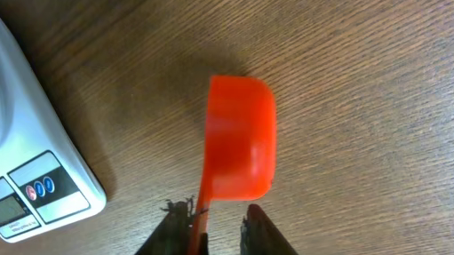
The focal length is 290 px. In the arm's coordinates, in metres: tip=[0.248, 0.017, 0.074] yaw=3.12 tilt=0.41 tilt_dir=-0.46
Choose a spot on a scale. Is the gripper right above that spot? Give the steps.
Scale: pixel (7, 152)
Going straight down, the gripper lands at: (271, 137)
Offset right in the image ≈ -0.209 m
Offset up in the image ≈ -0.035 m
Image right, in the arm's axes = (cos(yaw), sin(yaw)) = (cos(3.12), sin(3.12)) = (-1.000, 0.022)
Image up, in the arm's axes = (-sin(yaw), cos(yaw)) = (-0.022, -1.000)
Move = offset right × image right + offset up × image up = -0.209 × (-1.000, 0.022) + (-0.035) × (-0.022, -1.000) = (0.210, 0.030) m
Target = tip + move = (0.248, 0.017) + (0.210, 0.030) = (0.458, 0.047) m
Distance to move = √(0.210² + 0.030²) = 0.212 m
Lined up (within 0.02 m)? 0.212 ≥ 0.02, so no
